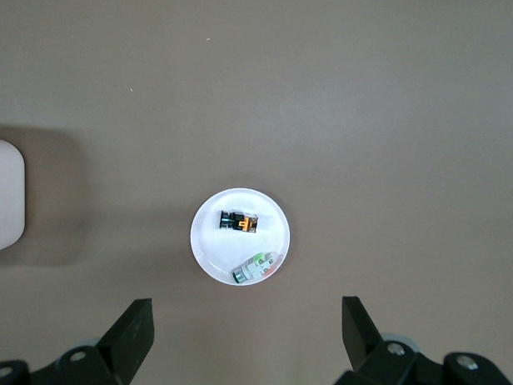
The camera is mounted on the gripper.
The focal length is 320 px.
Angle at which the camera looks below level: 84°
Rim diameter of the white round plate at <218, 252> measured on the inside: 17.1 cm
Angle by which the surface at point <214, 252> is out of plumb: 87°
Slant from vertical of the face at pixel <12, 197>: 10°
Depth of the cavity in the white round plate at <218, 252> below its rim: 1.4 cm
